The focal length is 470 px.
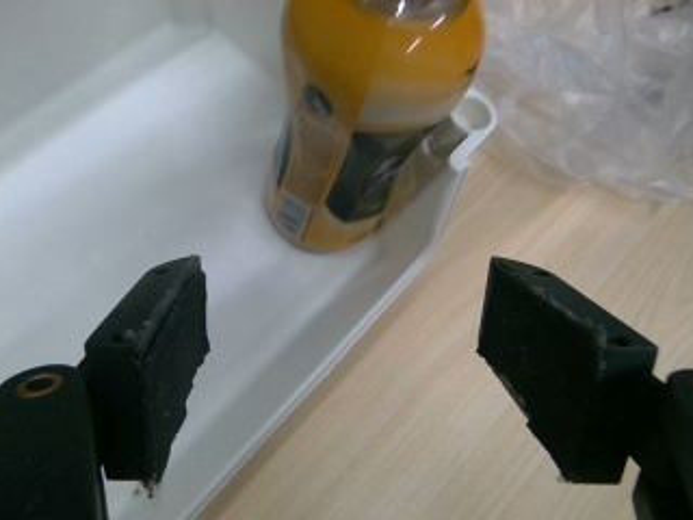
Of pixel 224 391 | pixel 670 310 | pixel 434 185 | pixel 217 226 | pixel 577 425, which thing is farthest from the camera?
pixel 670 310

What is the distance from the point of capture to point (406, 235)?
223mm

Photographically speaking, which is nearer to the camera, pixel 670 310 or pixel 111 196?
pixel 111 196

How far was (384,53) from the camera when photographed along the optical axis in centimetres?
11.8

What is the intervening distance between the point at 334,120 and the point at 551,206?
0.186 meters

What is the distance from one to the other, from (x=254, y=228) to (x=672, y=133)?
23.3 cm

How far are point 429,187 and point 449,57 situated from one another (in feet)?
0.247

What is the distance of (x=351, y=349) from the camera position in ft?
0.759

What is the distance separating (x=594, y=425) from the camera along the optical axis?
7.5cm

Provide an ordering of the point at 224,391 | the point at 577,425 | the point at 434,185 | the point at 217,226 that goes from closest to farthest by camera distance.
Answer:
1. the point at 577,425
2. the point at 434,185
3. the point at 224,391
4. the point at 217,226

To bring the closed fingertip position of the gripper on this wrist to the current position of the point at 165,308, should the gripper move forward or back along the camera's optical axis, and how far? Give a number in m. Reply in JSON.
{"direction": "back", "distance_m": 0.037}

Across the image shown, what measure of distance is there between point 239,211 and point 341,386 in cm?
10.1

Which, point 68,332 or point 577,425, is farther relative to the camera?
point 68,332

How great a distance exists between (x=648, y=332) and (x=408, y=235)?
14.9cm

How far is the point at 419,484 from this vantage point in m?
0.219

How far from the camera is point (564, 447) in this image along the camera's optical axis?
7.9 centimetres

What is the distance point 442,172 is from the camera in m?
0.183

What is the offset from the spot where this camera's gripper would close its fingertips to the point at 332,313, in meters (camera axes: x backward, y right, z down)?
(-0.113, -0.006, 0.018)

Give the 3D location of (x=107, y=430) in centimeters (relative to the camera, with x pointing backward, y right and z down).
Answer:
(-6.8, -3.6, 2.6)

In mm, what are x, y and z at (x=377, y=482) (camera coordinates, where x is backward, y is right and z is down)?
(-216, 14, 101)

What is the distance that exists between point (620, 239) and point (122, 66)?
0.297m

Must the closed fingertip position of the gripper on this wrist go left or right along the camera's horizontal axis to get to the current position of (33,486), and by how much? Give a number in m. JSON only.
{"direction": "left", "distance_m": 0.032}

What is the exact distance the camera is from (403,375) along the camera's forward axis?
23.2cm

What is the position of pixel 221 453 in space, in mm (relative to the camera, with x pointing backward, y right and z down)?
(-199, -54, 84)

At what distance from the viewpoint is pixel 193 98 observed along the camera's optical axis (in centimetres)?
25.4

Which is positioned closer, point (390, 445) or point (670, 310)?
point (390, 445)

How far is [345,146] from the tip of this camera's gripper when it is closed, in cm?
5.5
